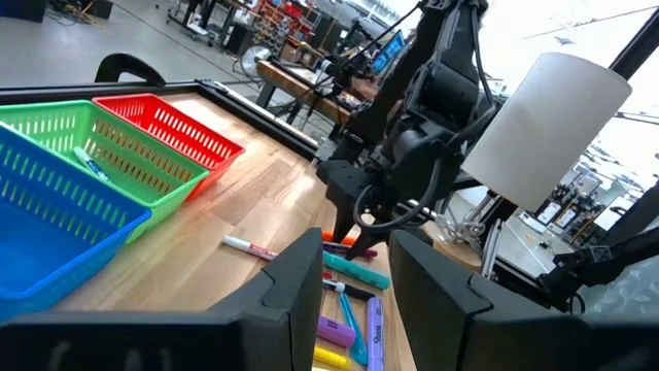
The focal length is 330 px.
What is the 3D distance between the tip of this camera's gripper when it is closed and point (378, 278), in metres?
0.365

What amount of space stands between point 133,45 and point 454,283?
450.6 centimetres

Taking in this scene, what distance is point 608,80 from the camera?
0.506m

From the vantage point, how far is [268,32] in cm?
476.8

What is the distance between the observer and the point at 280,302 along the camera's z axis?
0.199 feet

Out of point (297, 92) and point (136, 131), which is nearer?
point (136, 131)

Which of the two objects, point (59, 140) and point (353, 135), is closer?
point (59, 140)

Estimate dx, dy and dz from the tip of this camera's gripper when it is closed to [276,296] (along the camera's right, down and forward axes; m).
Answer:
(-0.021, 0.001, -0.047)

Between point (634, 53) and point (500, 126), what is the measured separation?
27.4cm

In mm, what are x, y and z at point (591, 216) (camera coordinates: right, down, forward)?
(3156, 348, 4006)

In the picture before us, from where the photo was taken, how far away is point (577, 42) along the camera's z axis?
3.936 meters

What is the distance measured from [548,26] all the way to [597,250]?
433.3 cm

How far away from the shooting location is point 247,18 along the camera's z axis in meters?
4.773

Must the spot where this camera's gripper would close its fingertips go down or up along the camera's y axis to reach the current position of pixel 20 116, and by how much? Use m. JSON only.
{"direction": "up", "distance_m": 0.079}

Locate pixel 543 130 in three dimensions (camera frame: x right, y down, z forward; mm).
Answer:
(353, -97, 552)

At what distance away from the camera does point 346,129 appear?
2.407 ft

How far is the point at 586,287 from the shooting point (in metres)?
0.811

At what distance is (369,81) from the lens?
6.242ft

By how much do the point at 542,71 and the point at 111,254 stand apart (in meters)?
0.657

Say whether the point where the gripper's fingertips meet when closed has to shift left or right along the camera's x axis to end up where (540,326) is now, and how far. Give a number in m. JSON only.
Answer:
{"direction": "right", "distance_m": 0.018}

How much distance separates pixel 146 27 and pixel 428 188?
5391 millimetres

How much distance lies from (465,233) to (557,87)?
314 millimetres

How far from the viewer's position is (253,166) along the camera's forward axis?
0.584 meters

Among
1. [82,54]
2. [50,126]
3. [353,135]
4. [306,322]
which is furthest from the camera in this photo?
[82,54]

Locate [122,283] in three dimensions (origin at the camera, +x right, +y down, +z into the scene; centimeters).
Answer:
(-16.8, 7.6, 26.4)

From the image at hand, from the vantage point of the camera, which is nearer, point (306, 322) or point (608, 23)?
point (306, 322)

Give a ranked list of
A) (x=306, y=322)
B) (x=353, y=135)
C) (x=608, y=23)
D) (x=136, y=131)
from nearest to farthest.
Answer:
(x=306, y=322)
(x=136, y=131)
(x=353, y=135)
(x=608, y=23)
